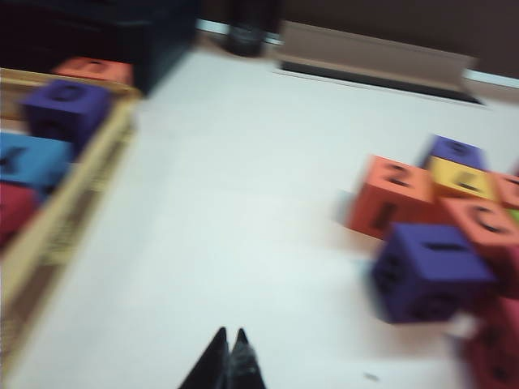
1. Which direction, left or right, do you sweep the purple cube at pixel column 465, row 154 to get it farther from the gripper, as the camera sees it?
right
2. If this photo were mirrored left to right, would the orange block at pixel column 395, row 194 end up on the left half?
yes
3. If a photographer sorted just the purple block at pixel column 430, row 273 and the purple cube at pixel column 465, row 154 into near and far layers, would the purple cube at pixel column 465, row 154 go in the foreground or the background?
the background
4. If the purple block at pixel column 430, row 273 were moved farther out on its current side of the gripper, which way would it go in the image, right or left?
right
